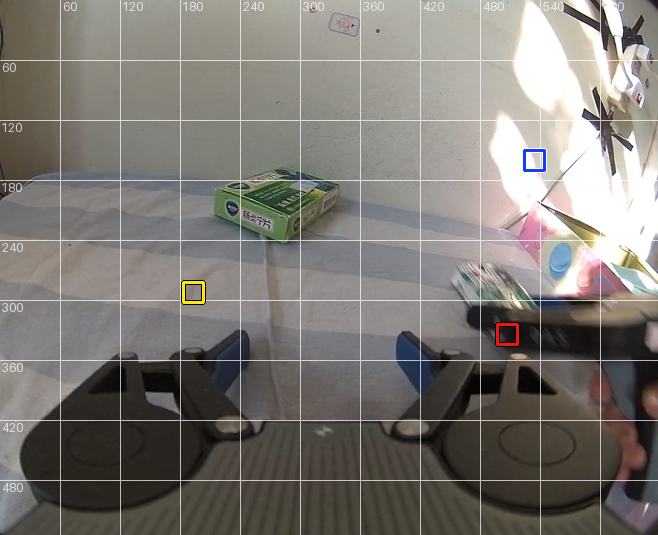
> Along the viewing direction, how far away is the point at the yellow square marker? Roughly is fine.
185 mm.
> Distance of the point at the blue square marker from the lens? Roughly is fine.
379 mm.
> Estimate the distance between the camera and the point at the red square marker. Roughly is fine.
147 mm.
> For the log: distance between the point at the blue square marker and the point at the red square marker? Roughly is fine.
384 mm.
